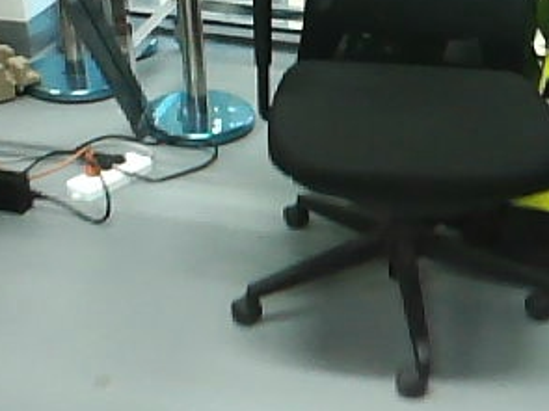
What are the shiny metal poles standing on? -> The metal poles are standing on round, shiny blue bases.
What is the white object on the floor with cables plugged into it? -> A power strip
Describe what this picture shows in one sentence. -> A black office chair on wheels stands on a grey floor, with a white power strip, cables and metal poles on round blue bases to its left.
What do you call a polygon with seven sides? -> A heptagon
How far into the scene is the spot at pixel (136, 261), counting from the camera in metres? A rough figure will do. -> 2.0
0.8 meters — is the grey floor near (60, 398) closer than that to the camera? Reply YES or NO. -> NO
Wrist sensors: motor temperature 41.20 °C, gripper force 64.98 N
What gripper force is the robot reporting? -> The gripper force is 64.98 N.
